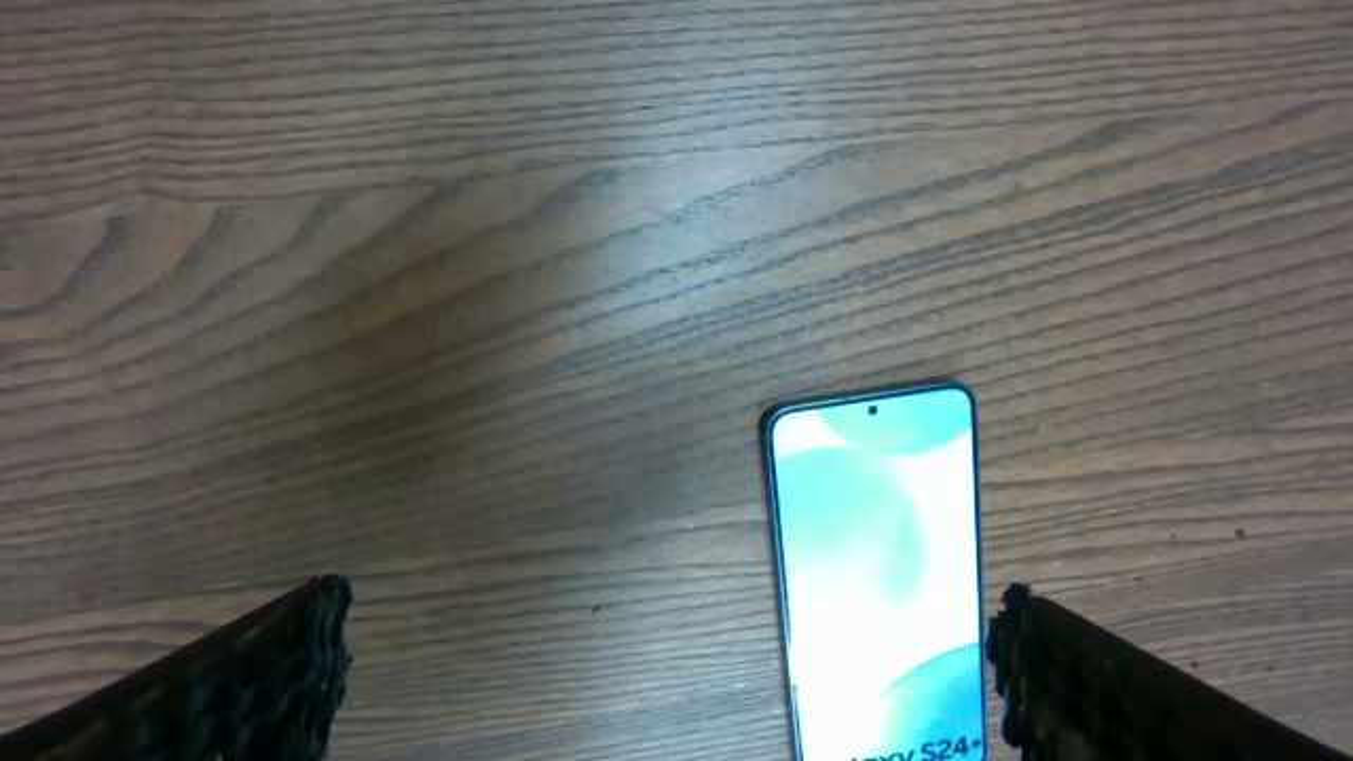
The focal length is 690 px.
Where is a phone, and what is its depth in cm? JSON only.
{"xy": [872, 453], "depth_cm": 23.8}
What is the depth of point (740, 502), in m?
0.24
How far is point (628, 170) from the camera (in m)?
0.22
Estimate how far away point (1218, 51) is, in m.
0.24
